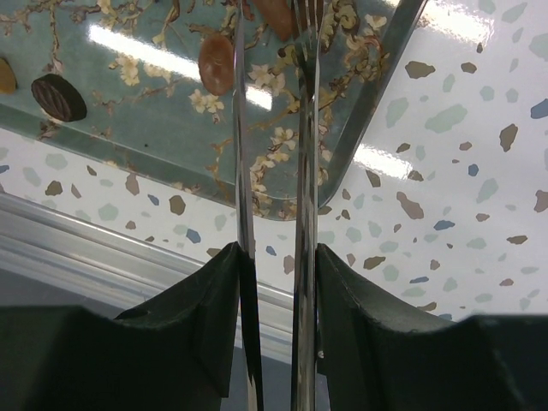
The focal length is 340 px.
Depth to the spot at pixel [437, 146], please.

The depth is 9.6 in.

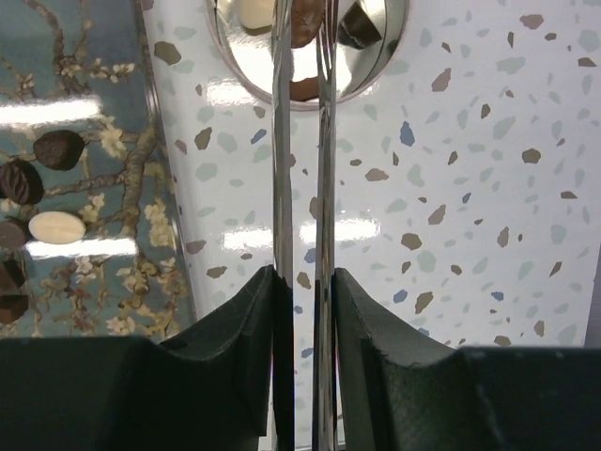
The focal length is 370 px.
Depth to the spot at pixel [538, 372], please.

The depth is 1.3 in.

